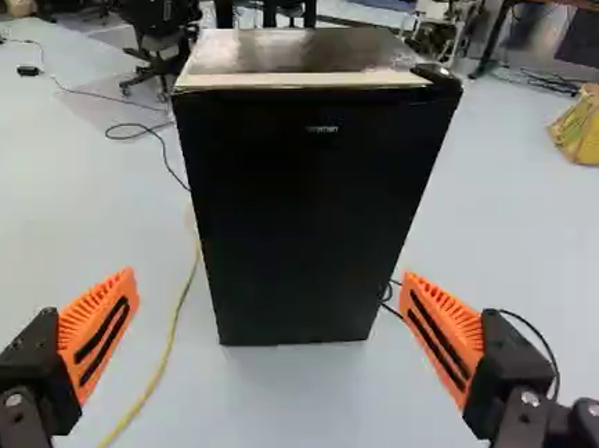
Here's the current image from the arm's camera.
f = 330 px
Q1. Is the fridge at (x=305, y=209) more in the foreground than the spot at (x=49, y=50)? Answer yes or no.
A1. Yes.

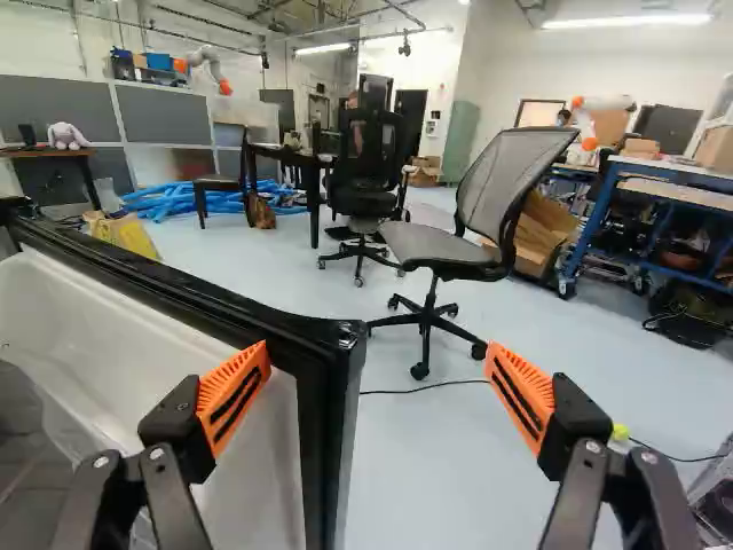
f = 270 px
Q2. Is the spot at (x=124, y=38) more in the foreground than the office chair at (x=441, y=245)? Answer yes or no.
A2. No.

